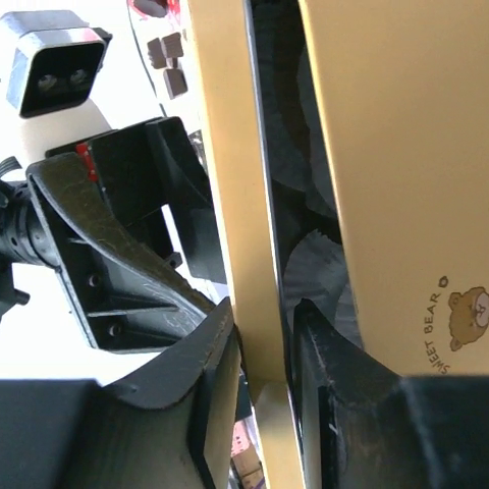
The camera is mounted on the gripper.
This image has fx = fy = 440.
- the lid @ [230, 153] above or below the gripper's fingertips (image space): above
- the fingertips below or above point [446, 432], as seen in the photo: above
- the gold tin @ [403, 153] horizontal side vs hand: right
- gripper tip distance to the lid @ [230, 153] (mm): 62
